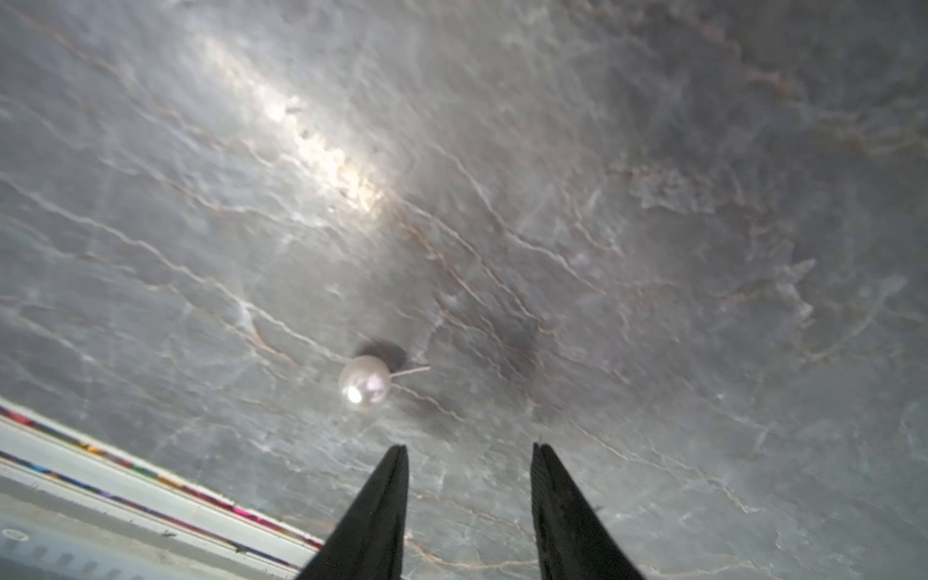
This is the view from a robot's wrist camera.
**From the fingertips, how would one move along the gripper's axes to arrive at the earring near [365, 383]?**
1.1 inches to the left, 1.0 inches up, 0.2 inches forward

